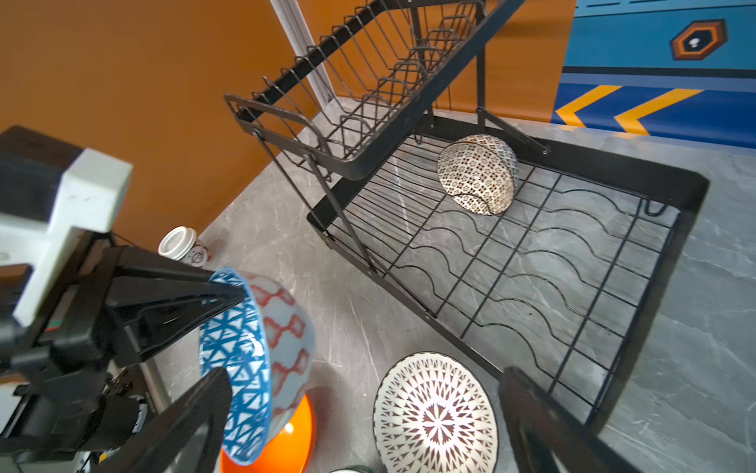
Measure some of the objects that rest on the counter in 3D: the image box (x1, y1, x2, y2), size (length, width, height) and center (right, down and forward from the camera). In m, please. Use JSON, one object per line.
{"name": "white patterned plate", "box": [437, 142, 516, 215], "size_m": [0.113, 0.027, 0.109], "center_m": [0.138, -0.070, 0.383]}

